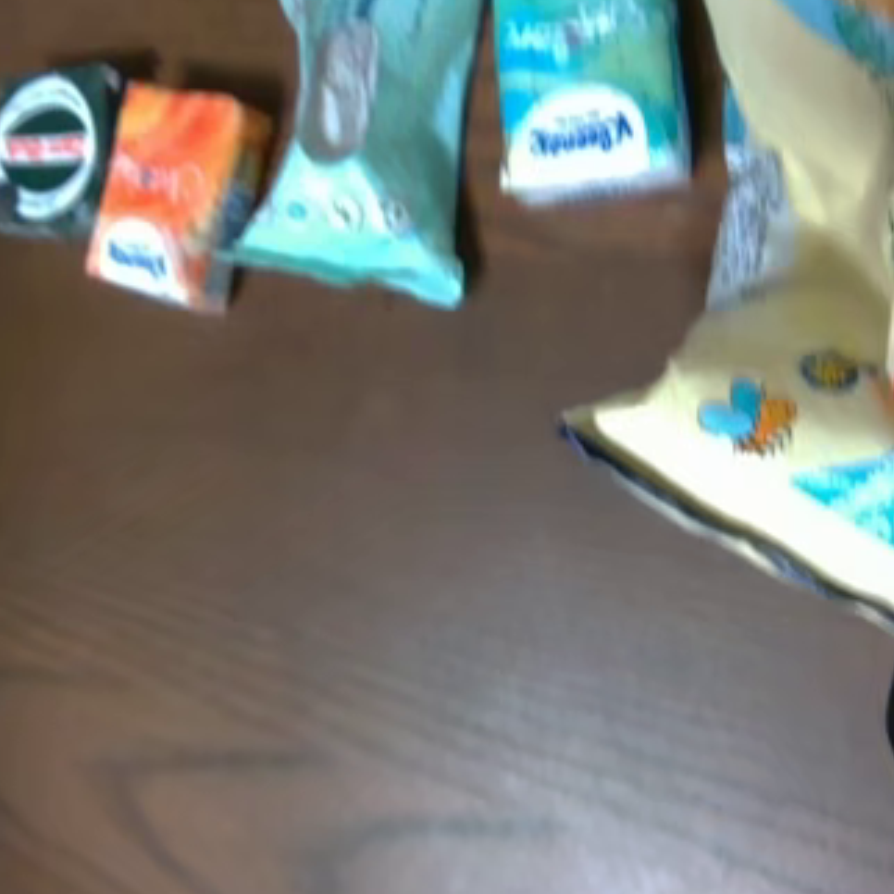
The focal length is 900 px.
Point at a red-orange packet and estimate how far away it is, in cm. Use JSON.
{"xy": [184, 170], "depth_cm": 31.2}
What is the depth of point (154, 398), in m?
0.355
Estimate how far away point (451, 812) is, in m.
0.295
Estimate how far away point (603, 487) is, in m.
0.276
